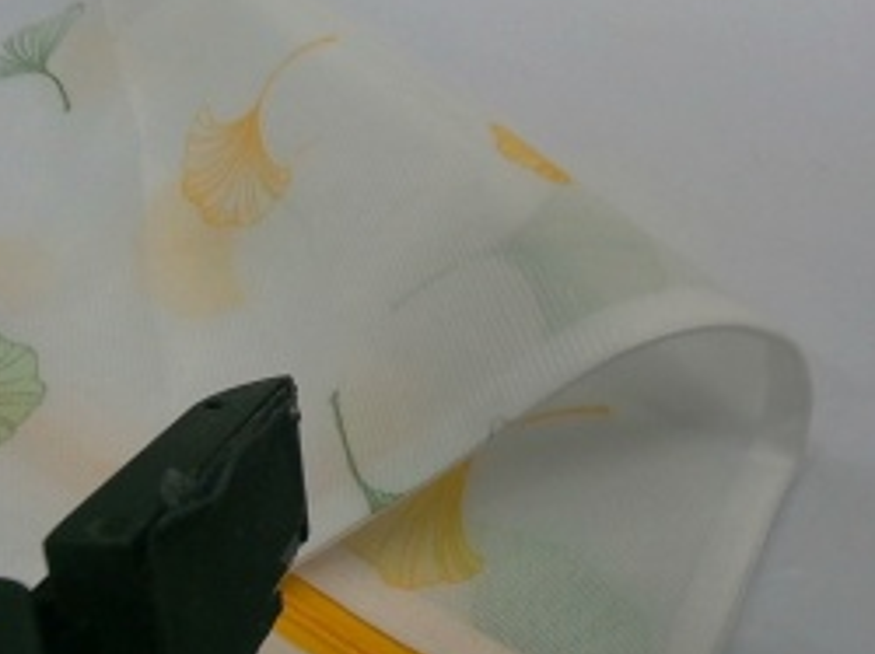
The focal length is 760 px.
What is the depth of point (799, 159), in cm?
21.3
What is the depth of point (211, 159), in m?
0.222
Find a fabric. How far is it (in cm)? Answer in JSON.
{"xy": [148, 197], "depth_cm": 21.9}
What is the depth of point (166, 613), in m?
0.064
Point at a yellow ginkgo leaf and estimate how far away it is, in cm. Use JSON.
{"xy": [411, 543], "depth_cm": 15.3}
